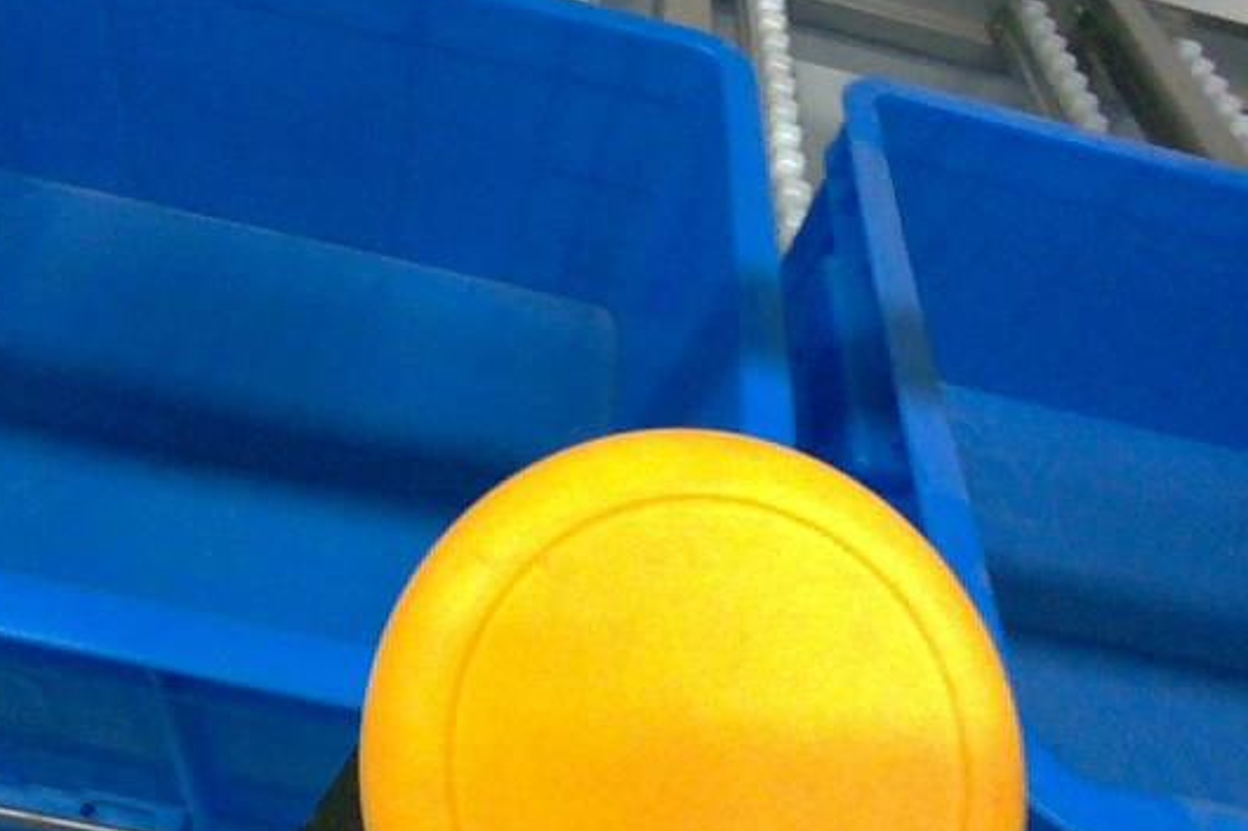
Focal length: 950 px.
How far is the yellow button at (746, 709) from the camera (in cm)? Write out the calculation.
Actual span: about 4.4 cm
Edge pixels: (366, 709), (1013, 709)
Apparent span = 1013 - 366 = 647 px
Distance = focal length * actual span / apparent span = 950 * 4.4 / 647 = 6.5 cm
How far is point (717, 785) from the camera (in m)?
0.062
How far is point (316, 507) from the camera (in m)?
0.421
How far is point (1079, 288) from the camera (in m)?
0.477
